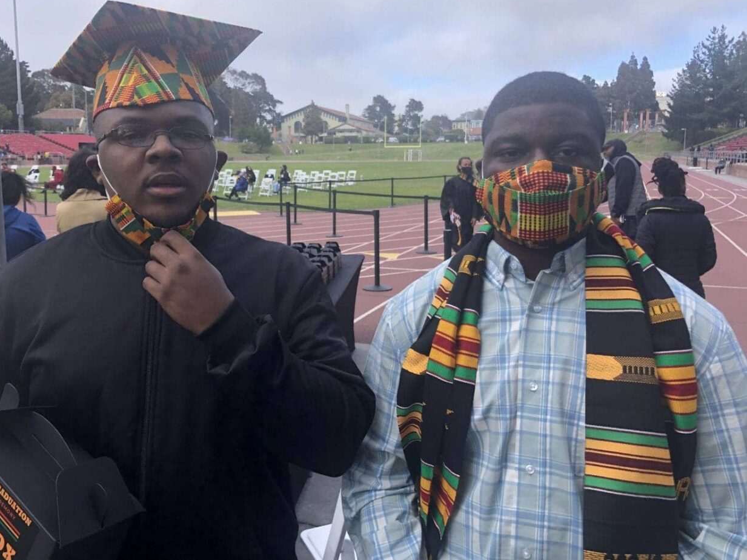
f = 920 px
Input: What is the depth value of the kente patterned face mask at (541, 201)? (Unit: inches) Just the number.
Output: 43.4
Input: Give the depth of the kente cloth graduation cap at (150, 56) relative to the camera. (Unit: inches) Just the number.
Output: 44.6
